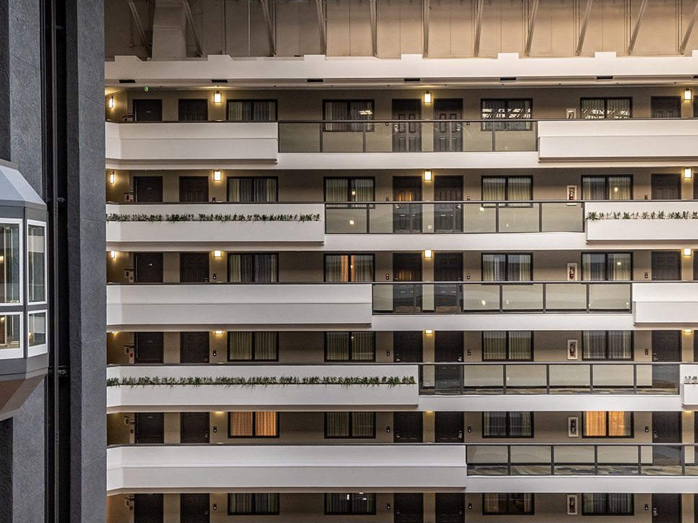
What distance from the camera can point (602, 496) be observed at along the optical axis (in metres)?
20.8

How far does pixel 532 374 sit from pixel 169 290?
10037mm

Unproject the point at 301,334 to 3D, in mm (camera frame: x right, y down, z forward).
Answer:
(-1321, 2124, 21558)

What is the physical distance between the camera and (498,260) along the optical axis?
21.4m

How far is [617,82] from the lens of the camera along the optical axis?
64.9 feet

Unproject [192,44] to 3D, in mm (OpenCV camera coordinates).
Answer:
(-4468, -6238, 22004)

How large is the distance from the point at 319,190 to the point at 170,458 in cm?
848

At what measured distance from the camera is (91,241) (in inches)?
469

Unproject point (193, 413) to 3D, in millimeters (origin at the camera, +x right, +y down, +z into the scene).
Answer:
(-4412, 4372, 21526)

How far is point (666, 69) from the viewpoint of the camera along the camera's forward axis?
1936 centimetres

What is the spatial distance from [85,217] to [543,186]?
1406 centimetres

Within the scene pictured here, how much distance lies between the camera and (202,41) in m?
22.1

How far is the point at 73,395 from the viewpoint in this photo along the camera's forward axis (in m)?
11.4

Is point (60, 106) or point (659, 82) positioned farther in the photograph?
point (659, 82)

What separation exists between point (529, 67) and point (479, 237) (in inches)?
184

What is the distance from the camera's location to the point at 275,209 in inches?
805

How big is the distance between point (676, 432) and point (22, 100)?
18.7 metres

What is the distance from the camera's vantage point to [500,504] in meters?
20.8

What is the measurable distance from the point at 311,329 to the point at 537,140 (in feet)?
26.3

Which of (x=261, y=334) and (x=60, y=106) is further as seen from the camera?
(x=261, y=334)
